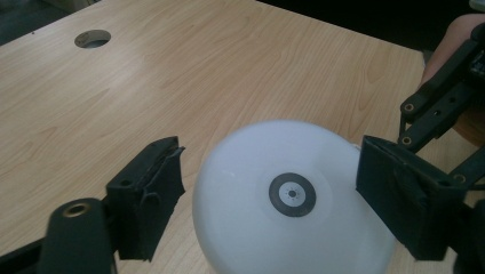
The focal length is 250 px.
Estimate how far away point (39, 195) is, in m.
0.217
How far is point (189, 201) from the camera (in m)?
0.221
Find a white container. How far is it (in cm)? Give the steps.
Position in the image: (285, 219)
Endpoints: (193, 196), (360, 196)
Size in the image = 360 - 193 = 167 px
True size ~ 7.0 cm
Depth = focal length * true size / size in the image = 250 * 7.0 / 167 = 10.5 cm
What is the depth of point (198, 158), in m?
0.249
